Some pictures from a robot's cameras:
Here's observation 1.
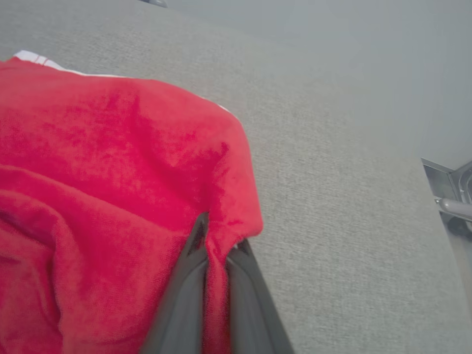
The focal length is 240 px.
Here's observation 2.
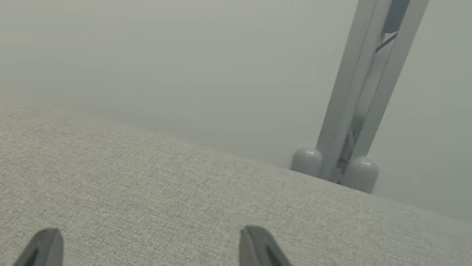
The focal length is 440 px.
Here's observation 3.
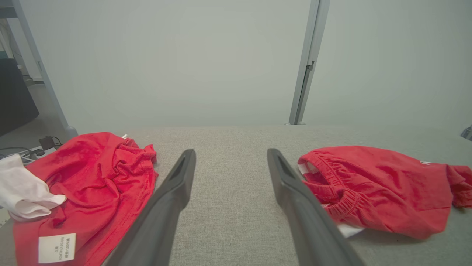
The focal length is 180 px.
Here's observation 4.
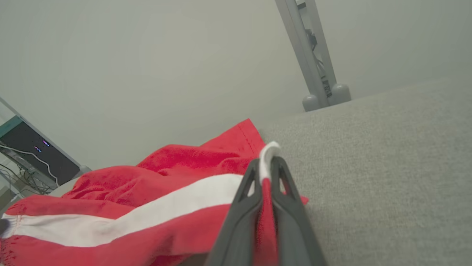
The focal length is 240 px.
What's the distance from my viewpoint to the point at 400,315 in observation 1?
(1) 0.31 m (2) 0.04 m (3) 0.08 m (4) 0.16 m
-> 4
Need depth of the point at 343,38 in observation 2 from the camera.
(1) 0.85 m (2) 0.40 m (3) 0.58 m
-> 3
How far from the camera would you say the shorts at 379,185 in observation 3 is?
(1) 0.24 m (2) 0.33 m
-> 1
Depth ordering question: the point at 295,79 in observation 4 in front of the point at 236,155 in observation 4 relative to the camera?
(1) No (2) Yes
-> 1
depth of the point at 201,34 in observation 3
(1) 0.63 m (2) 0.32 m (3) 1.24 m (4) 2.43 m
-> 1
